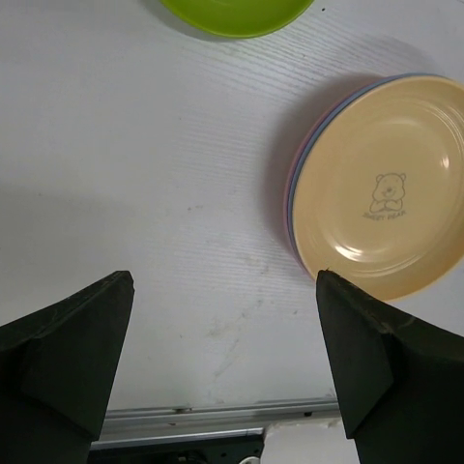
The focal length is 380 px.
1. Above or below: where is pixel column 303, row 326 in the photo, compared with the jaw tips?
Below.
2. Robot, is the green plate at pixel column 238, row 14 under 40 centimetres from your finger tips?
Yes.
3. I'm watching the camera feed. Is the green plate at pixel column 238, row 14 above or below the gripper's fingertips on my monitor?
Above.
